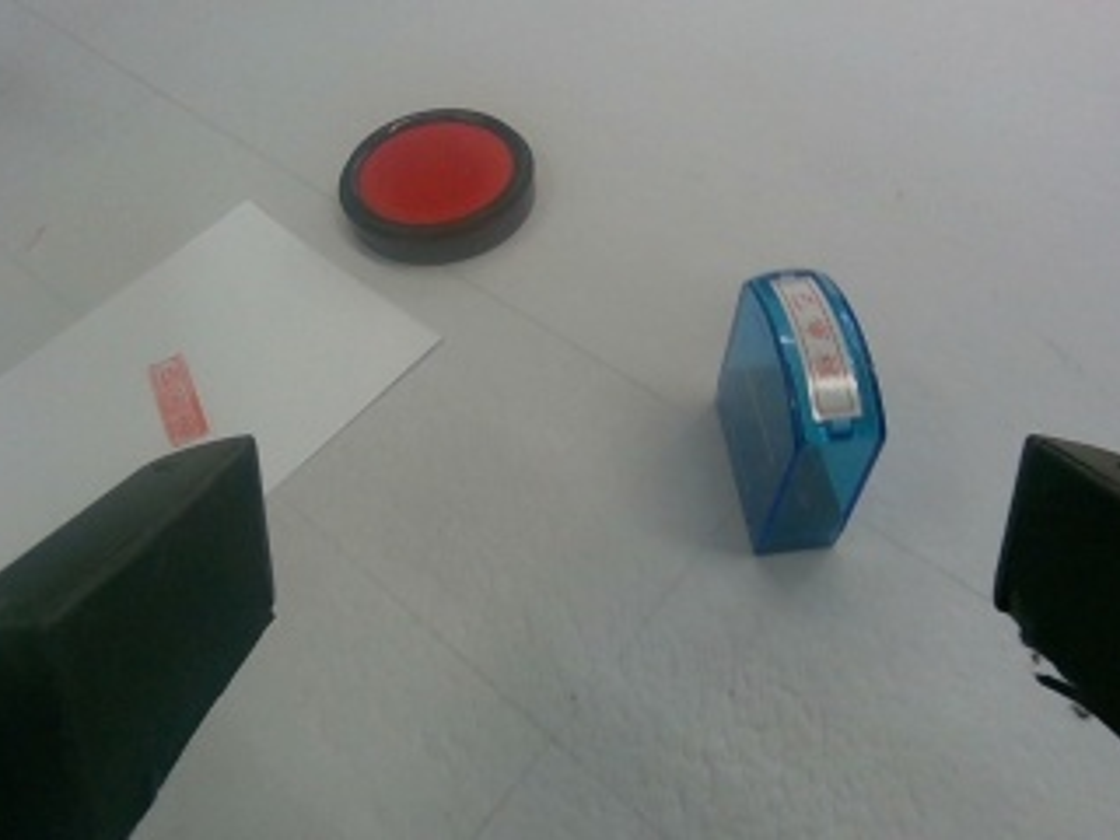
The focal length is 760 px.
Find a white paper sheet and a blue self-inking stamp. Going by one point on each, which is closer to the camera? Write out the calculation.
White paper sheet: at (138, 404), depth ≈ 23.7 cm
Blue self-inking stamp: at (799, 411), depth ≈ 15.5 cm
Comparison: 15.5 < 23.7
Closer to the camera: blue self-inking stamp
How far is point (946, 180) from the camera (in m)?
0.265
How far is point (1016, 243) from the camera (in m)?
0.247
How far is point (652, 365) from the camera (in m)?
0.231
